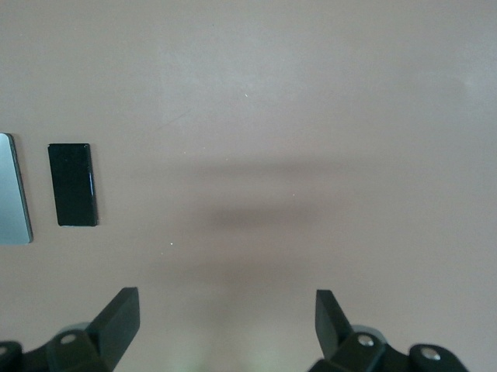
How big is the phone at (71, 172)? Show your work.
True size ~ 15.7 cm
Opposite edges: (68, 143), (78, 225)
Size in the image = sqrt((78 - 68)**2 + (225 - 143)**2) = 83 px
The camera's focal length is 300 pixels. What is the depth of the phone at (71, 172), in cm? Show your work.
Depth = focal length * true size / size in the image = 300 * 15.7 / 83 = 56.7 cm
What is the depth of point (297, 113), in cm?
53.8
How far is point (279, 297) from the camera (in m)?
0.623
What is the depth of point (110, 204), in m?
0.570
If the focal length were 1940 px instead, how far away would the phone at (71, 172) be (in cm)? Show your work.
Depth = focal length * true size / size in the image = 1940 * 15.7 / 83 = 367.0 cm
